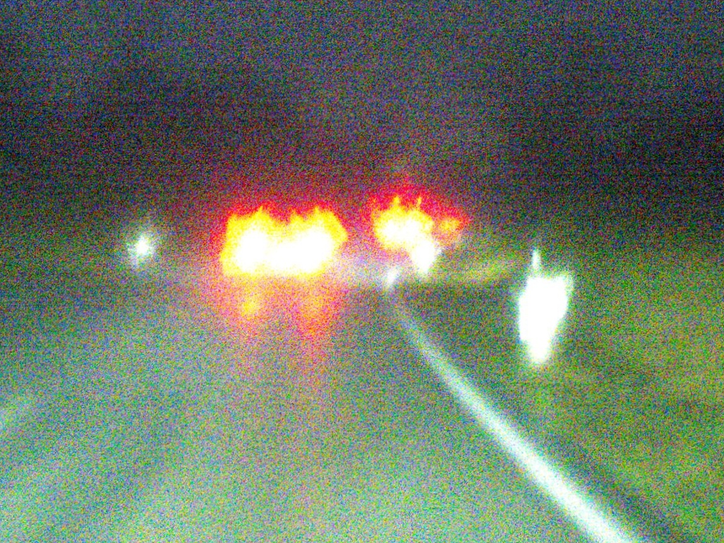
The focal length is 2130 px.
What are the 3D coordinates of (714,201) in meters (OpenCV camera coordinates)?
(5.15, -1.01, 31.39)

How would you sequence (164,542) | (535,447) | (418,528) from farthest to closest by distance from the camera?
(535,447) > (418,528) > (164,542)

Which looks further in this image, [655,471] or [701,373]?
[701,373]

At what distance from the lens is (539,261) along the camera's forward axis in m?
22.0

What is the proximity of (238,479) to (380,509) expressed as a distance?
1009 millimetres

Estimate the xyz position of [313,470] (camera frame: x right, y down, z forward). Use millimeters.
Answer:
(-291, 1193, 12850)

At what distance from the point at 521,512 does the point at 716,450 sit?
3494mm

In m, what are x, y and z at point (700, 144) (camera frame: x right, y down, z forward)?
(4.95, -1.85, 31.45)

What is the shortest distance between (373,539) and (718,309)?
19197 mm

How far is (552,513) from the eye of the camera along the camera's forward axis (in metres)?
11.4

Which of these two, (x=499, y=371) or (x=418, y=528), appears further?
(x=499, y=371)

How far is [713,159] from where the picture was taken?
102ft

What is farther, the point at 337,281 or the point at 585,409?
the point at 337,281

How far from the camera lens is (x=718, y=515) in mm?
11312

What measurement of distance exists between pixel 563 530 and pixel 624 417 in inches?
262

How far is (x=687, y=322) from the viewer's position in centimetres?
2960

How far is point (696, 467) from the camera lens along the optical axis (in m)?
13.4

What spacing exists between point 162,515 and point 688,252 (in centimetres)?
2377

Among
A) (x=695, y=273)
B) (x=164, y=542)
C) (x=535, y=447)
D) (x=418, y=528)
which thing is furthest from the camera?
(x=695, y=273)

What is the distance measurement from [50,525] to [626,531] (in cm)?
292

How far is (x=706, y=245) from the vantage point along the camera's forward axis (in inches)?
1333

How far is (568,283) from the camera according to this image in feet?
71.8

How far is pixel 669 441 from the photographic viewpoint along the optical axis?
50.1ft
